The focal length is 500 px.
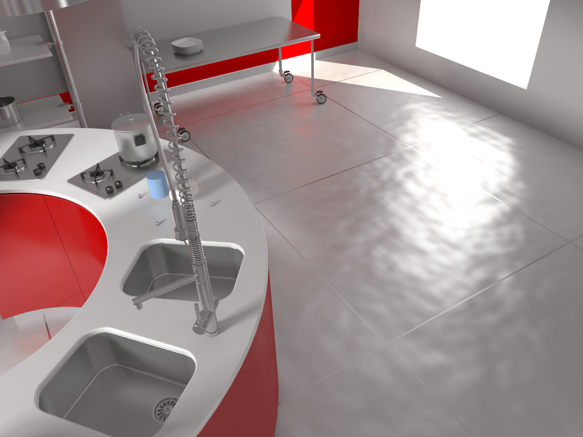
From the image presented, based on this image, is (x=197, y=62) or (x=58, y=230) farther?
(x=197, y=62)

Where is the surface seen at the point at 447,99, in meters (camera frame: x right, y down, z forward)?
(1.53, -1.17, 4.97)

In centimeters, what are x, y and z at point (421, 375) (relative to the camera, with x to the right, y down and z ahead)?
(64, 77, 248)

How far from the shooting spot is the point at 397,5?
5375 mm

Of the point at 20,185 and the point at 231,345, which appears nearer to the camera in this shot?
the point at 231,345

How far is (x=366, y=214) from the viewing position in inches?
139

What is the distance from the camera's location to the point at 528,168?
3.93 metres

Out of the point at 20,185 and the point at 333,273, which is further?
the point at 333,273

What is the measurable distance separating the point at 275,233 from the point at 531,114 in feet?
8.65

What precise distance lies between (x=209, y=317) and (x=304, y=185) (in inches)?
95.3

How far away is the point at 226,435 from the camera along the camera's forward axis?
5.03ft

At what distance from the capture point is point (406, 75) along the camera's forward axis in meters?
5.50

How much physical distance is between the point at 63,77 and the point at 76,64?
179 millimetres

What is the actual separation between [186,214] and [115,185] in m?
1.10

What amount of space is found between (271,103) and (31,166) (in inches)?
115

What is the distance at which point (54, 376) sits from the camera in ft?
5.01

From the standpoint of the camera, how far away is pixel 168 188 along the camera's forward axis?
228 centimetres

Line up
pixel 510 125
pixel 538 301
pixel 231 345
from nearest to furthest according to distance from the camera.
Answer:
pixel 231 345
pixel 538 301
pixel 510 125

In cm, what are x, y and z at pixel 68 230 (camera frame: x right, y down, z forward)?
(-107, 6, 242)

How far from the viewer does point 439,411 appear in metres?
2.32

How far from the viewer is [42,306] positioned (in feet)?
9.12

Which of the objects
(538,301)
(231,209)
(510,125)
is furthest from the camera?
(510,125)

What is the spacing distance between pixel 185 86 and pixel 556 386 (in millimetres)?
4318
